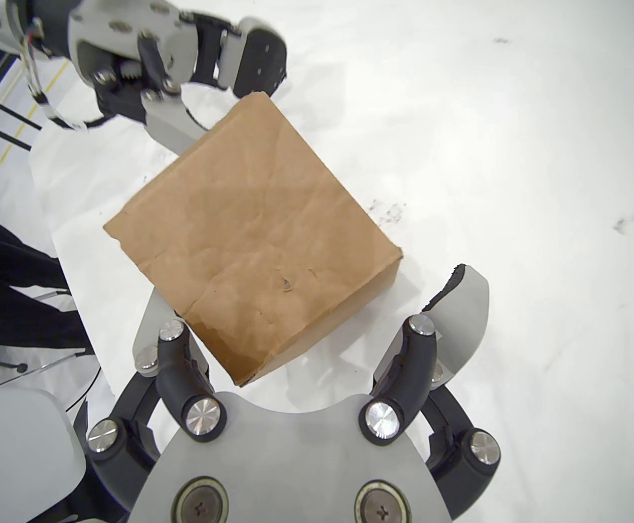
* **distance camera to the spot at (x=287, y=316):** 9.7 centimetres
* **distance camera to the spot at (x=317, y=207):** 9.9 centimetres
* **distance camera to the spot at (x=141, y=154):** 26.4 centimetres
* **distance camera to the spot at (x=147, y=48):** 11.0 centimetres
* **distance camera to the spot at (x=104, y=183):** 27.5 centimetres
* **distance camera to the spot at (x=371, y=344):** 16.0 centimetres
